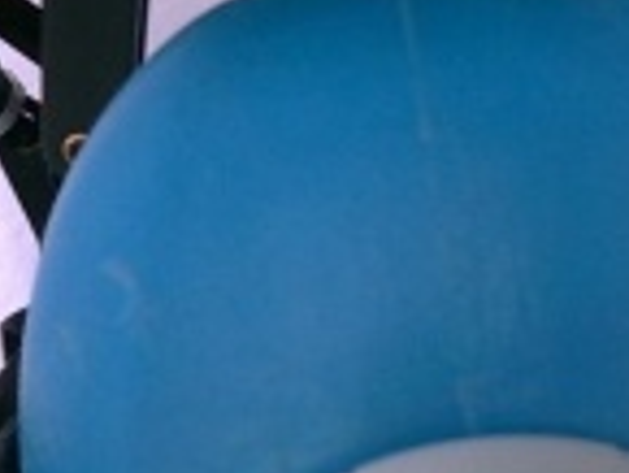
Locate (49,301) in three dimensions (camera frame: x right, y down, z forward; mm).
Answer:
(-25, 6, 89)

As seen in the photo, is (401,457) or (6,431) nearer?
(401,457)

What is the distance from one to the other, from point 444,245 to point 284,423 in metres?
0.02

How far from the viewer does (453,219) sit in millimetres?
80

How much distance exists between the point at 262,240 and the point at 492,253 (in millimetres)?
20

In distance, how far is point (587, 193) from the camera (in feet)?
0.27

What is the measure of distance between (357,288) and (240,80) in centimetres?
2.3

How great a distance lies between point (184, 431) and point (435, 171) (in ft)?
0.10

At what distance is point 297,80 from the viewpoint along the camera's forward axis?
0.09 m

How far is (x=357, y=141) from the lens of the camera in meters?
0.08

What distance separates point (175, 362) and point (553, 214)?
0.114 ft

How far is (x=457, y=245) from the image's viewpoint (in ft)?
0.26

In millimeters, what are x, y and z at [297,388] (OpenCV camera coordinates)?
(-1, 13, 77)

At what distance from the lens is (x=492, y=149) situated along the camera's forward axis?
82mm

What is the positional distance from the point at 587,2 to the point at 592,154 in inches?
0.65

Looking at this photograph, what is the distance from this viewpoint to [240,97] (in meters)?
0.09

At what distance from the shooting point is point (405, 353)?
7.7 cm

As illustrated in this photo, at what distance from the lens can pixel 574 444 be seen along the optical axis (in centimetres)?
7.2

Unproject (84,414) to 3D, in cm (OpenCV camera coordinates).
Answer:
(-2.1, 1.6, 8.4)
